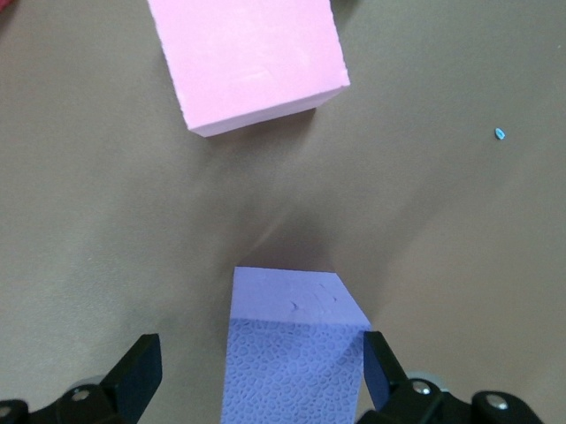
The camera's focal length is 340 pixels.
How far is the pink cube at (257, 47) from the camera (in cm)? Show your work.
Actual size ≈ 6.2 cm
Edges: (169, 71), (336, 27)
Apparent size = √((336 − 169)² + (71 − 27)²) = 173 px
Distance = focal length × actual size ÷ apparent size = 340 × 6.2 ÷ 173 = 12.2 cm
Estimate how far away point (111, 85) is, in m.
0.17
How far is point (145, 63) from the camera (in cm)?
16.9
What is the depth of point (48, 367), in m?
0.19
